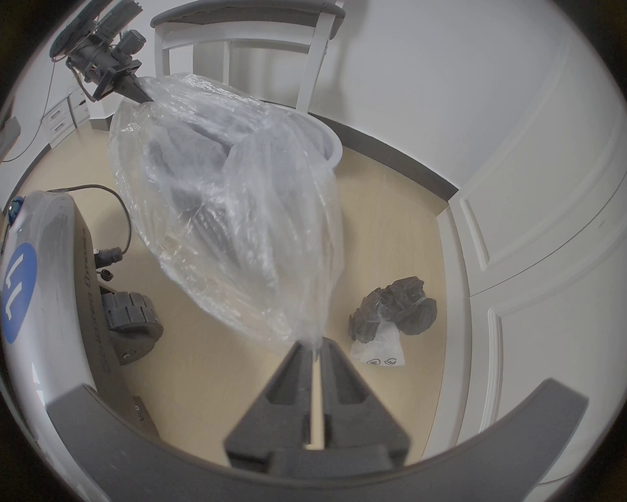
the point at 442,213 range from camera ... 575 millimetres
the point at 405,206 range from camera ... 576 millimetres
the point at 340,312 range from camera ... 325 millimetres
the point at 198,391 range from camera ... 194 millimetres
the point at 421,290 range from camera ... 215 millimetres
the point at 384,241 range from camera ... 455 millimetres
